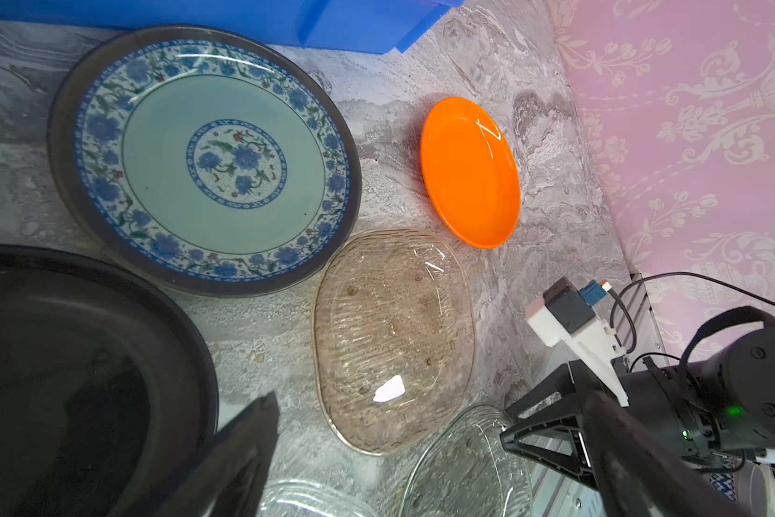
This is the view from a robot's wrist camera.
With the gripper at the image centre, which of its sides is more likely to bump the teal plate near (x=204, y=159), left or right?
left
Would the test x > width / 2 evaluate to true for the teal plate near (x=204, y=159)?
no
